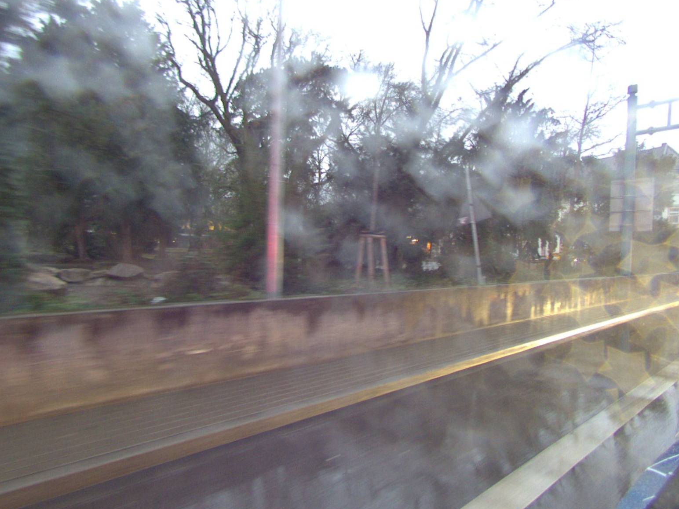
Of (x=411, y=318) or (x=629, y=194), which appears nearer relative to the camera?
(x=411, y=318)

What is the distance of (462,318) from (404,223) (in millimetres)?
5421

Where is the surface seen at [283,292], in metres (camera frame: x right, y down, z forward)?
(-1.14, 0.75, 8.86)

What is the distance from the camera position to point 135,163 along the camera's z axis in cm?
1849

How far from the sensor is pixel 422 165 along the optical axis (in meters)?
13.6

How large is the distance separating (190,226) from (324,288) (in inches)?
814

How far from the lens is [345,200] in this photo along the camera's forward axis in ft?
44.6

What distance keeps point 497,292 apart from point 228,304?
519 cm

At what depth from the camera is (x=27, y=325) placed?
546 cm

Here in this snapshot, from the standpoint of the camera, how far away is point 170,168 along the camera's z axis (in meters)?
20.5

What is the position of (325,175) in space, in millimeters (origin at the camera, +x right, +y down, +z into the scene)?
(-1146, -5965, 34040)

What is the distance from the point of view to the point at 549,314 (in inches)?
404

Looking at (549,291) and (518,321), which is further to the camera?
(549,291)

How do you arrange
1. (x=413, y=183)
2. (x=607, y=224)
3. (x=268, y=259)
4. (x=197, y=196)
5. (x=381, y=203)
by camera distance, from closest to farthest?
(x=268, y=259) < (x=413, y=183) < (x=381, y=203) < (x=607, y=224) < (x=197, y=196)

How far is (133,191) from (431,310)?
1796cm

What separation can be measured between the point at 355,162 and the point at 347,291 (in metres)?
6.09

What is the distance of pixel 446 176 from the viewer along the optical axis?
1403 centimetres

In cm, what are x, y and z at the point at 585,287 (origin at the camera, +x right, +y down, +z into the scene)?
(646, 83, 1198)

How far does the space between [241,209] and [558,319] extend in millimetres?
7564

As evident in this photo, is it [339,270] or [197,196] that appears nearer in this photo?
[339,270]

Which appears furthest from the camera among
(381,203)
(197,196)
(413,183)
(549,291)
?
(197,196)

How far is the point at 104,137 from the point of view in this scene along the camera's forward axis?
6.89 metres

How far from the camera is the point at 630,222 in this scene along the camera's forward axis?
16.8m
